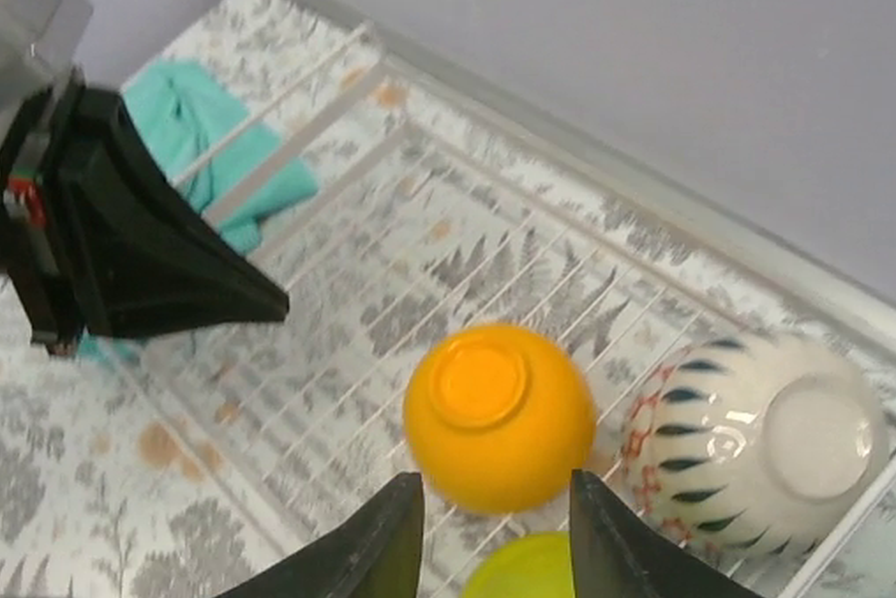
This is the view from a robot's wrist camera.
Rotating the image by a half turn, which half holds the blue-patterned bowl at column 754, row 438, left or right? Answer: left
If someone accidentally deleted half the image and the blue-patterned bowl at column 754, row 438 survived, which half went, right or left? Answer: left
